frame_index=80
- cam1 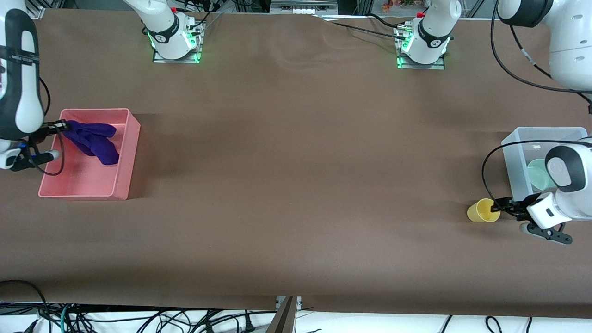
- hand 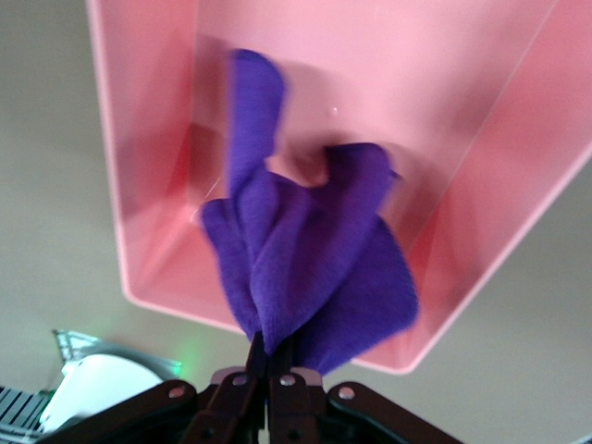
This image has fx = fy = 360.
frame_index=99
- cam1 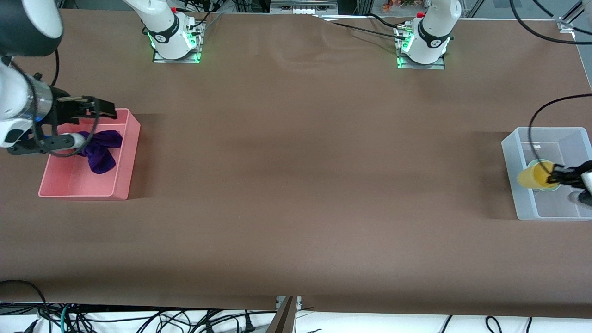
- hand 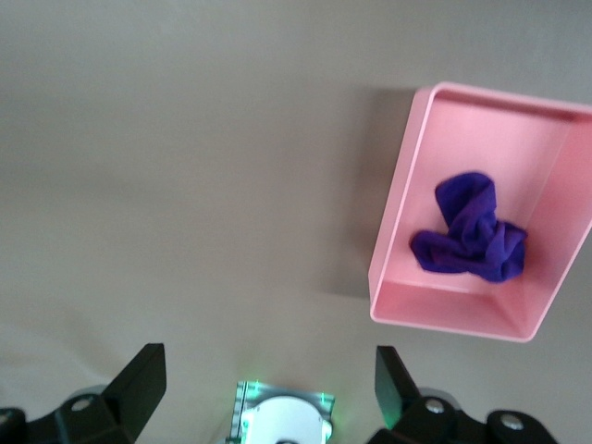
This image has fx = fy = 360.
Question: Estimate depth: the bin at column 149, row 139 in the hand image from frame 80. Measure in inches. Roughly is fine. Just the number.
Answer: 9

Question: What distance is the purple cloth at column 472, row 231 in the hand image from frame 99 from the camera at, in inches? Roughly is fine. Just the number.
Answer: 19

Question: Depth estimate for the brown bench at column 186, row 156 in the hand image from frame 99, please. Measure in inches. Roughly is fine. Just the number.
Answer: 21

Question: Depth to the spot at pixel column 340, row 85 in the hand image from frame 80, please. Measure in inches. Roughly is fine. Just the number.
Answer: 10

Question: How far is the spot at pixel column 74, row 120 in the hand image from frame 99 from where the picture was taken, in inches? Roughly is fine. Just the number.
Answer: 20

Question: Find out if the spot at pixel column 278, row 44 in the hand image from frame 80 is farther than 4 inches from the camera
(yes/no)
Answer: Yes

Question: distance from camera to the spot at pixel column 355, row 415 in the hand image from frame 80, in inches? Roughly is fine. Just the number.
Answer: 4

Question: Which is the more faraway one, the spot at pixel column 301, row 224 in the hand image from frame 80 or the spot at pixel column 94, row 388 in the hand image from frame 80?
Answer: spot at pixel column 94, row 388 in the hand image from frame 80

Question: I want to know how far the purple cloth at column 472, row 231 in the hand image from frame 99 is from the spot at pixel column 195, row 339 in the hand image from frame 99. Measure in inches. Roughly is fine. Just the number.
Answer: 20

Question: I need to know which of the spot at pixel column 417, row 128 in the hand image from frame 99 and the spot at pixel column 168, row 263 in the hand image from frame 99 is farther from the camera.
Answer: spot at pixel column 168, row 263 in the hand image from frame 99

